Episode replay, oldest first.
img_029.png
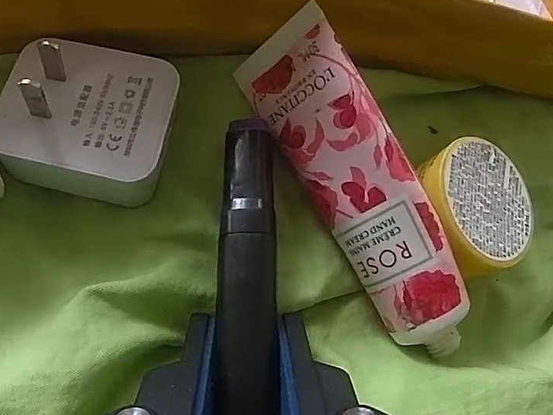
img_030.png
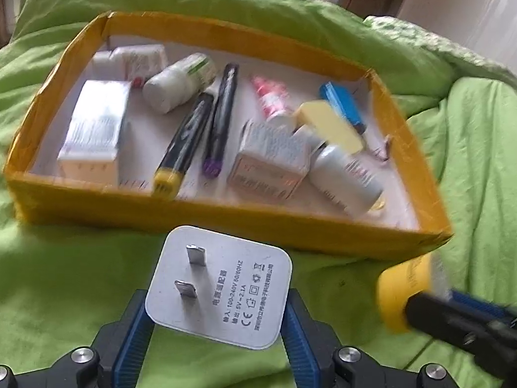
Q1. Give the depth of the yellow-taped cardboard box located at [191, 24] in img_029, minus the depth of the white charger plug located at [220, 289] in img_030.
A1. 2.3 cm

